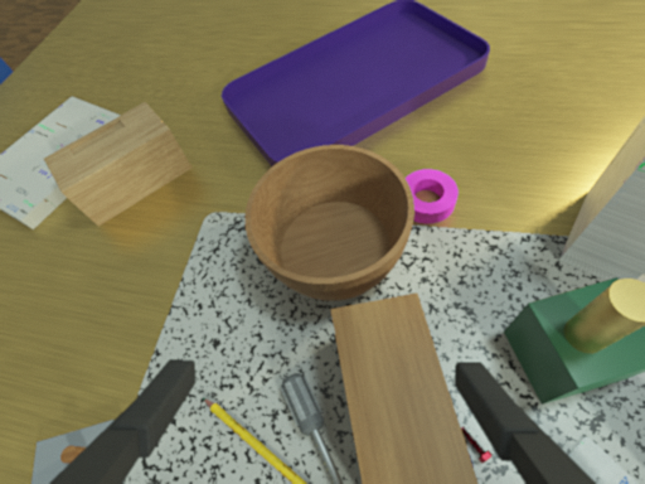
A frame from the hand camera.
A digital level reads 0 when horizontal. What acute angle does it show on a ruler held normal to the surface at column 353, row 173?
about 10°
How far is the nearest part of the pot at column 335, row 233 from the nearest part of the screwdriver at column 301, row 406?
about 7 centimetres
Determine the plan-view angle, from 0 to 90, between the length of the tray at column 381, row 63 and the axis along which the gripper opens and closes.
about 34°
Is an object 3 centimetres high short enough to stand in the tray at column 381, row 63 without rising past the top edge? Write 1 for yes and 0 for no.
0
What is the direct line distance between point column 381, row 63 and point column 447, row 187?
about 25 centimetres
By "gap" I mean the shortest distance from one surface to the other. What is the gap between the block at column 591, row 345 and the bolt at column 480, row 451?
about 6 centimetres
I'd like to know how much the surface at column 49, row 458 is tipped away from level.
about 0°
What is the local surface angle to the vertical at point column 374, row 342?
about 90°
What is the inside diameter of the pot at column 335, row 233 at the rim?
about 14 centimetres
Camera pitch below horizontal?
about 58°
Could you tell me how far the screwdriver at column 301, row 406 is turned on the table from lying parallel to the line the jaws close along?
about 63°
